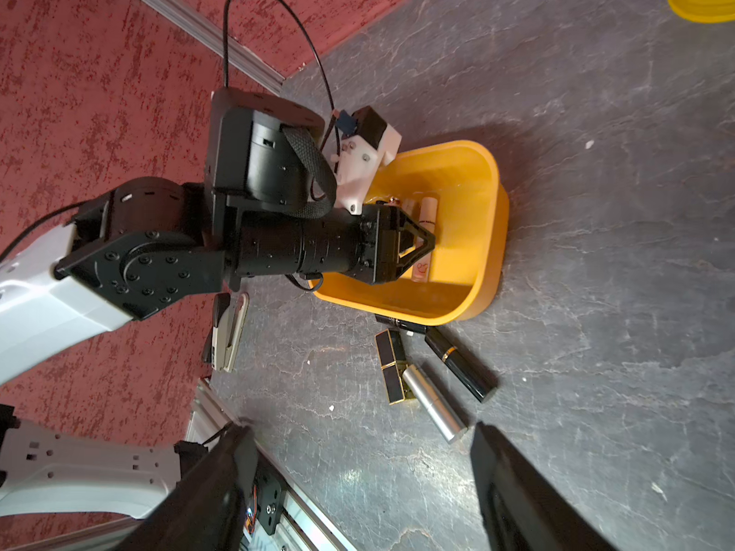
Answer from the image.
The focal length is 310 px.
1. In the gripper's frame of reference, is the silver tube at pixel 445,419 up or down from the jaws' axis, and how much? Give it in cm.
down 16.1 centimetres
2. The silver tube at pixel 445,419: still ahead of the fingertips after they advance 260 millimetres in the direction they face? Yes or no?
no
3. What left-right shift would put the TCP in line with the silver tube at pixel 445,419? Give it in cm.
right 8.1 centimetres
